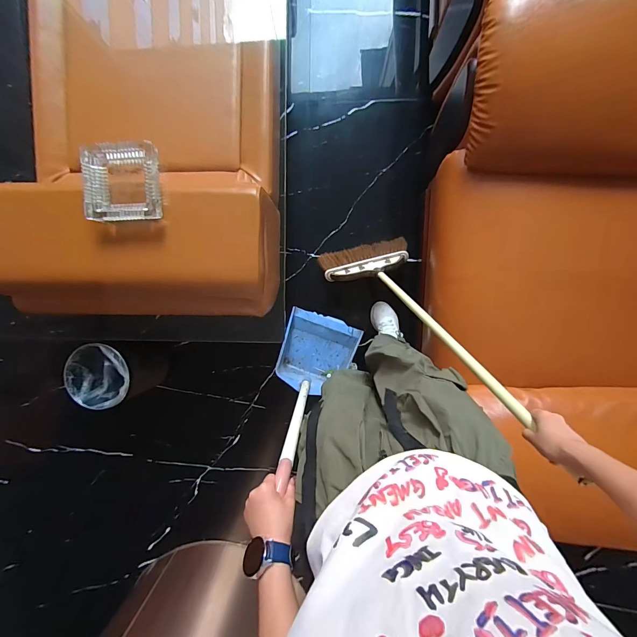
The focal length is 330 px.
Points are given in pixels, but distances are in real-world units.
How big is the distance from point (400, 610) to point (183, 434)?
1310mm

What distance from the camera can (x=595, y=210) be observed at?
839 mm

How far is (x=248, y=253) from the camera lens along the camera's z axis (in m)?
0.883

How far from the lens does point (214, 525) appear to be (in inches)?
52.40

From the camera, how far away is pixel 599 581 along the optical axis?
125.2 cm

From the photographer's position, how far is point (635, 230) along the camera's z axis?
816mm

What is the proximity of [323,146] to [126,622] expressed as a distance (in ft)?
5.709

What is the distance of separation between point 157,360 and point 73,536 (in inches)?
32.01

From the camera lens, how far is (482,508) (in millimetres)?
329

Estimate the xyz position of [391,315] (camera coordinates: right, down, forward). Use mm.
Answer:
(275, -13, 1231)

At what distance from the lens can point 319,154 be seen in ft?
4.081

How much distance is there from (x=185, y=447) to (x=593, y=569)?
1630mm

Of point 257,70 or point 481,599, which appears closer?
point 481,599

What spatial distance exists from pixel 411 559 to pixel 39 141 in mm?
1347

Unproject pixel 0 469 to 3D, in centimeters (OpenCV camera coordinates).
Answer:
(-126.8, 60.2, 131.5)

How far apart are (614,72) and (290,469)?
1031 millimetres

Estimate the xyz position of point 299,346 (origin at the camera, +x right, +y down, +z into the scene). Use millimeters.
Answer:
(-69, 102, 1193)

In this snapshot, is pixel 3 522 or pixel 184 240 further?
pixel 3 522

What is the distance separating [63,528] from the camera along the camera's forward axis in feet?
4.362

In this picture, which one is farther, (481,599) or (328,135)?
(328,135)

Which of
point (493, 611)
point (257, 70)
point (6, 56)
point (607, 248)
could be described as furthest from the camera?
point (6, 56)

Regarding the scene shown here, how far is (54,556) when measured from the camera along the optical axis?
1.332 meters

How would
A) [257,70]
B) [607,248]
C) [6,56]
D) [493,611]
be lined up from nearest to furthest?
1. [493,611]
2. [607,248]
3. [257,70]
4. [6,56]
